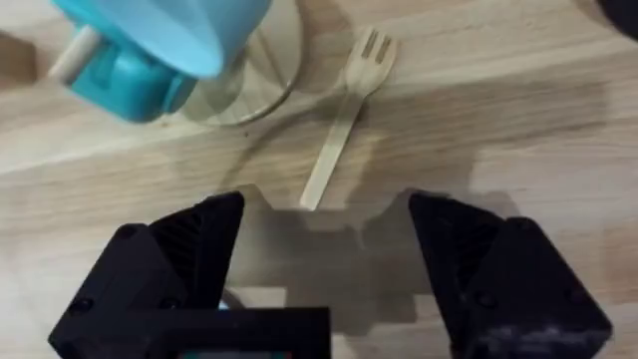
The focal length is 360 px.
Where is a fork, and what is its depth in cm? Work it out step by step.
Pixel: (371, 60)
Endpoints: (307, 209), (382, 34)
Span in the image = sqrt((382 - 307)^2 + (209 - 34)^2) = 190 px
Actual span: about 11.3 cm
Distance from the camera = focal length * actual span / span in the image = 360 * 11.3 / 190 = 21.4 cm
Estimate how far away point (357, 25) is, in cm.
21.7
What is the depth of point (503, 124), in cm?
20.7
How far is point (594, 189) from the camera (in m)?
0.201
